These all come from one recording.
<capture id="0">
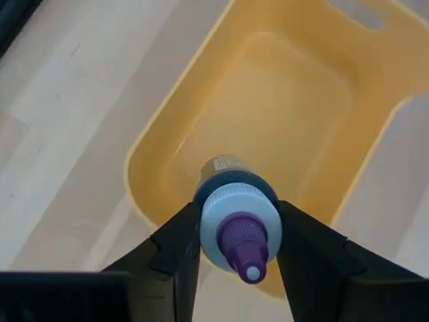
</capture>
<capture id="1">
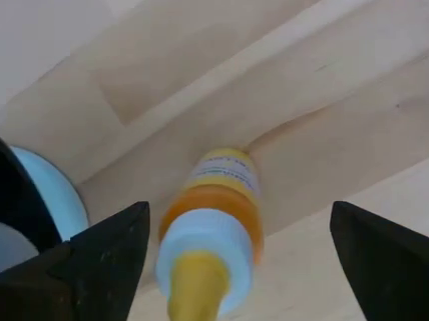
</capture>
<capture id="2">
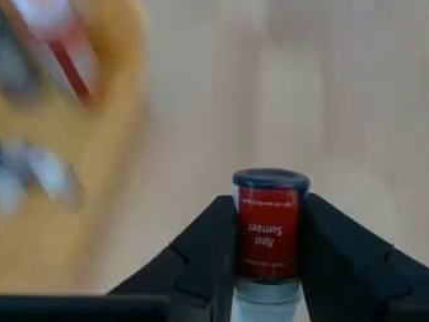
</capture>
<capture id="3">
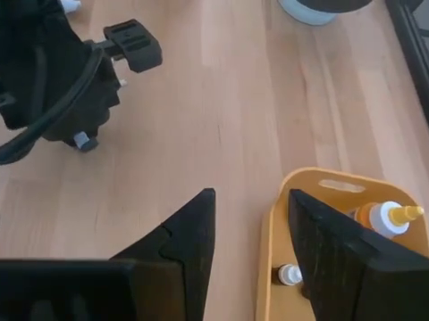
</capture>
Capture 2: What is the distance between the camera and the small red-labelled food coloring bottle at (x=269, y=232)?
9.2 cm

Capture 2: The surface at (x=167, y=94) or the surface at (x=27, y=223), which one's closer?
the surface at (x=27, y=223)

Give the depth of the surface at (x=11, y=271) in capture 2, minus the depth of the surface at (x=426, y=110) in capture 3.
-16.5 cm

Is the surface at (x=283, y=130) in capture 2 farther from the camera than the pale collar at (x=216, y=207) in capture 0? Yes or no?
yes

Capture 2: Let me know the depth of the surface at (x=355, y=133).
29.4 cm

